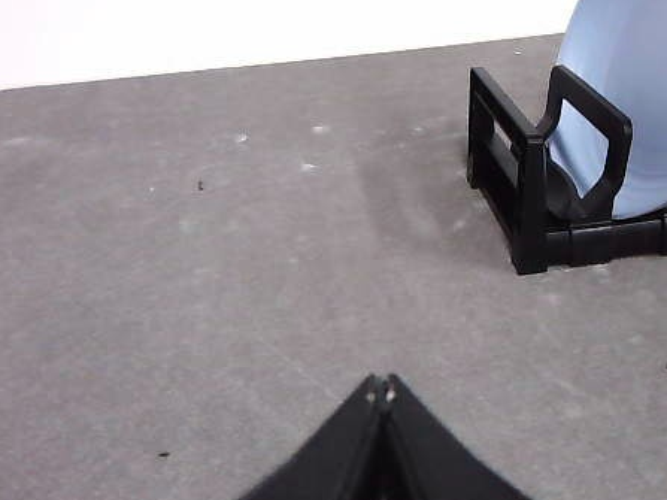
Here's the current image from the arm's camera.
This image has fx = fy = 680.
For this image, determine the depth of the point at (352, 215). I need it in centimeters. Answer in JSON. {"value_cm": 43.0}
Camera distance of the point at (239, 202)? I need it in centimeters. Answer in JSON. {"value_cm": 45.5}
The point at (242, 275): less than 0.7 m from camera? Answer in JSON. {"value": true}
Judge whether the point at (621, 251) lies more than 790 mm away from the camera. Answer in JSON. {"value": false}
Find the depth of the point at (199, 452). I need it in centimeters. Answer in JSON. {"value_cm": 27.4}
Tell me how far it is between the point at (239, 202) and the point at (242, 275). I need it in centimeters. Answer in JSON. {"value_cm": 8.9}
